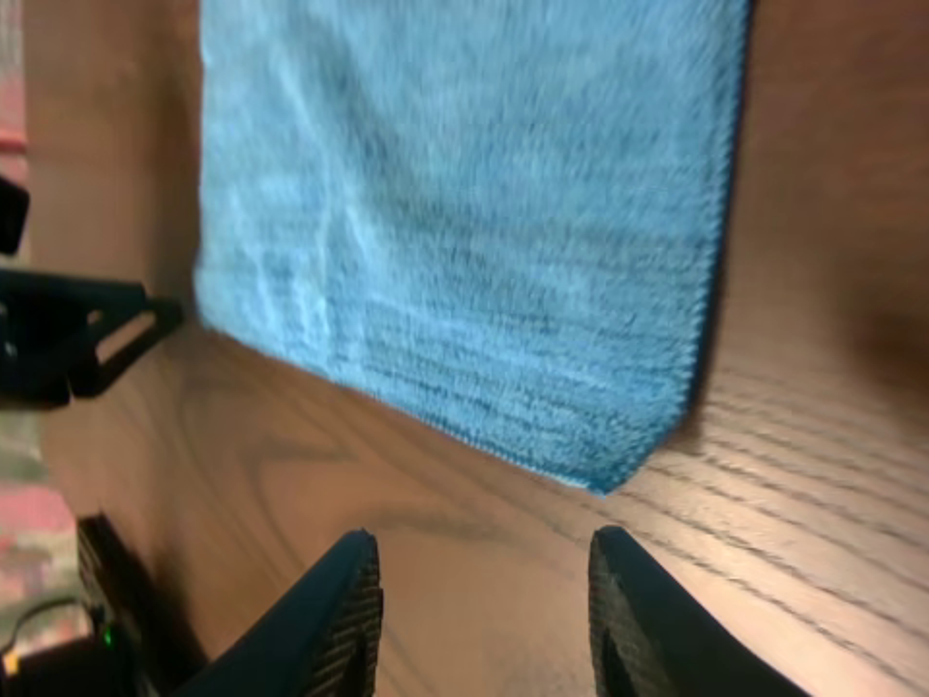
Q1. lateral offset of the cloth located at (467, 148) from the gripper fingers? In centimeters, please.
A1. 0.3 to the left

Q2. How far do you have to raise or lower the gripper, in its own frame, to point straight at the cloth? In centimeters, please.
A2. 4.7 up

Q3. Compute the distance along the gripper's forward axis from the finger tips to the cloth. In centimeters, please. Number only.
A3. 11.9

